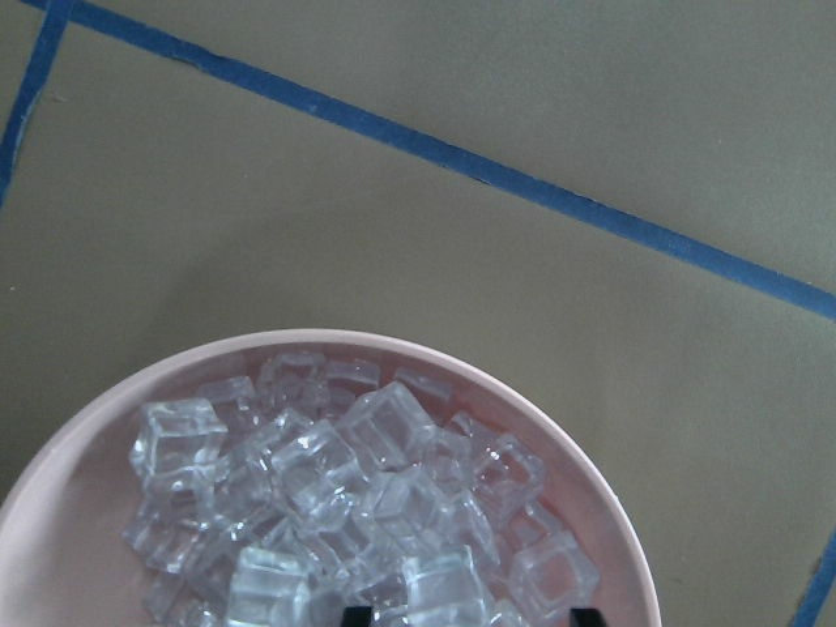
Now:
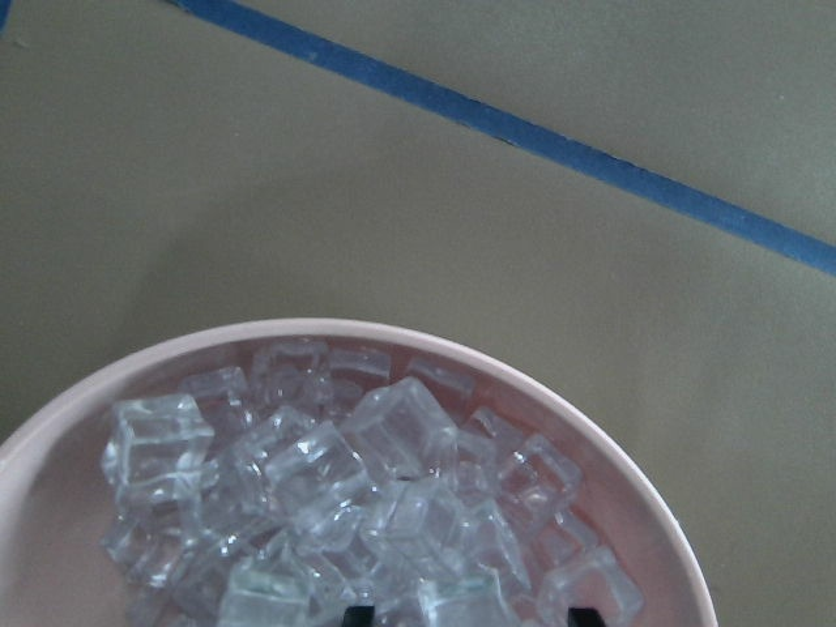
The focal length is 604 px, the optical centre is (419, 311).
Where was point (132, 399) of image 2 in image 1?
[157, 401]
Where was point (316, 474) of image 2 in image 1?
[315, 466]
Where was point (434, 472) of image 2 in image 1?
[416, 465]
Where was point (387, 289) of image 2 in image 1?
[377, 310]
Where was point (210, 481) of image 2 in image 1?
[222, 475]
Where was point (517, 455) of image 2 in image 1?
[491, 452]
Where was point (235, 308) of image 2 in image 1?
[243, 328]
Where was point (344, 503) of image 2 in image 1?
[338, 490]
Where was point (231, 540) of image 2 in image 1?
[240, 526]
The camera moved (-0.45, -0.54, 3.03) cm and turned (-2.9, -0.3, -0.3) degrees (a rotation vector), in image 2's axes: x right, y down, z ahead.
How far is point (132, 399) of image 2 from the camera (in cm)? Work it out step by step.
Match in image 1: (157, 401)
Lens distortion: small
Corrected for the turn = (157, 401) rotated by (2.9, 0.3, 0.3) degrees = (162, 368)
Shift in y = 368 - 399 = -31 px
Pixels from centre = 368 - 311 = 57 px
Depth = (focal length * move down - pixels from centre * move ahead) / shift = (604 * (-0.54) - 57 * 3.03) / (-31) = (-326.16 - 172.71) / (-31) = -498.87 / (-31) = 16.1 cm
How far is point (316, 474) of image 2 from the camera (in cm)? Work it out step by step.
Match in image 1: (315, 466)
Lens distortion: small
Corrected for the turn = (315, 466) rotated by (2.9, 0.3, 0.3) degrees = (319, 433)
Shift in y = 433 - 474 = -41 px
Pixels from centre = 433 - 311 = 122 px
Depth = (focal length * move down - pixels from centre * move ahead) / shift = (604 * (-0.54) - 122 * 3.03) / (-41) = (-326.16 - 369.66) / (-41) = -695.82 / (-41) = 17.0 cm
